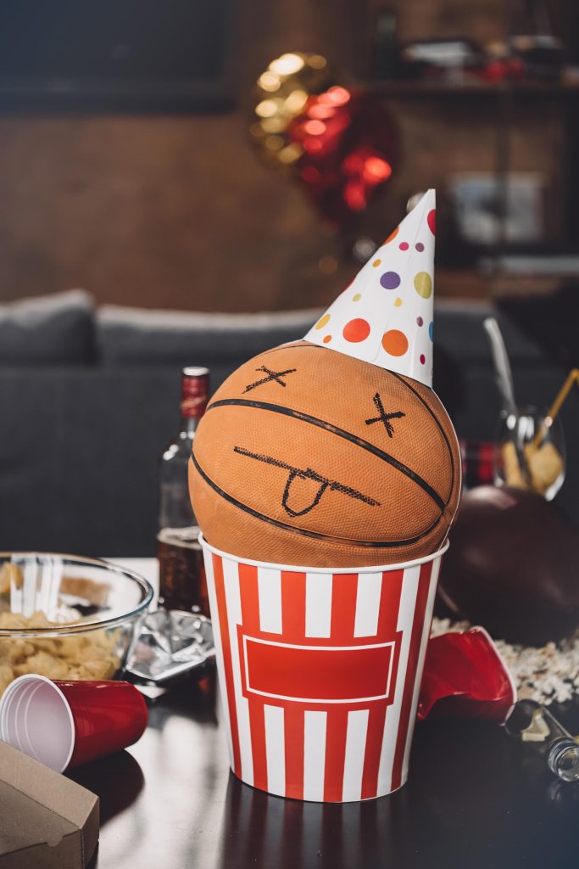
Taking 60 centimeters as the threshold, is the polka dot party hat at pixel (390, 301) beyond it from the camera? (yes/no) Yes
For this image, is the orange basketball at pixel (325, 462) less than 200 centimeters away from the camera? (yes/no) Yes
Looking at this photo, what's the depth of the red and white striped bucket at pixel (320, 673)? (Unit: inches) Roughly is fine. 51
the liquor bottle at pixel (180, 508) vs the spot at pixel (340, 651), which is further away liquor bottle at pixel (180, 508)
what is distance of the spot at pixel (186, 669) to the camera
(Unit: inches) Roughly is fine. 60
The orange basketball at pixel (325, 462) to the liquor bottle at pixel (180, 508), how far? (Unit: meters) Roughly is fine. 0.59
